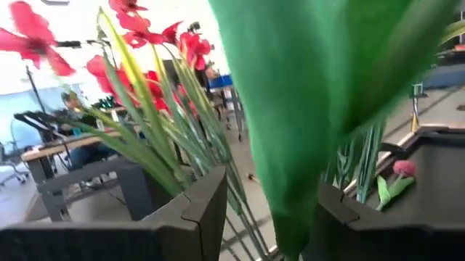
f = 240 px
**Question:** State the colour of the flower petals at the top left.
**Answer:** The petals are red.

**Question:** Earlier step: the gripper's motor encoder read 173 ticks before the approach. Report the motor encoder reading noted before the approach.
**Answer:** 173 ticks

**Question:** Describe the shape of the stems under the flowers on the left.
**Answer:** Long, thin and slender

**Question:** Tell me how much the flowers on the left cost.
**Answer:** Can't tell from the photo

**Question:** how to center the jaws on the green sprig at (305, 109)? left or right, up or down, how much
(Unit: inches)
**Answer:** right by 0.3 / up by 1.6

